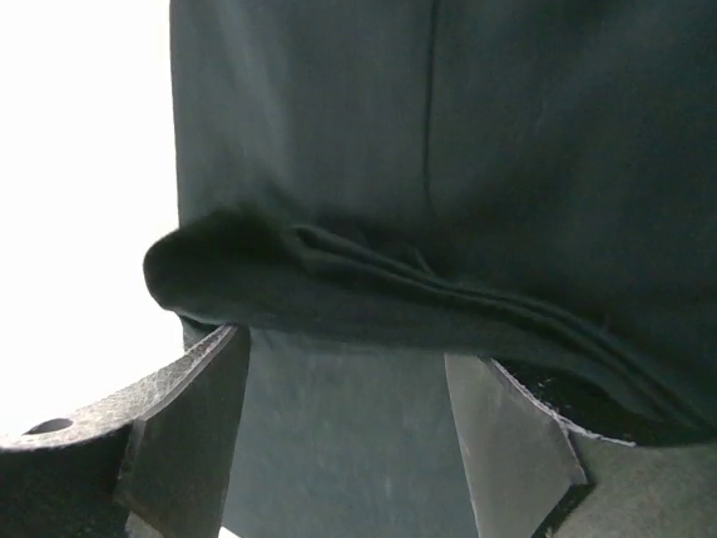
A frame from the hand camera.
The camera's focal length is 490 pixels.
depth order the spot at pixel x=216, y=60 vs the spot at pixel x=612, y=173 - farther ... the spot at pixel x=216, y=60
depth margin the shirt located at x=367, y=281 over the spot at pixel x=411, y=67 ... 2.3 cm
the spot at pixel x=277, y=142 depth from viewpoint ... 16.4 cm
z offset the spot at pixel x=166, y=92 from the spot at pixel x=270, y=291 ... 2.8 cm
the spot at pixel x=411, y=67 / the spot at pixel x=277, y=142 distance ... 5.3 cm
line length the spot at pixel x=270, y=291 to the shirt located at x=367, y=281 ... 3.5 cm
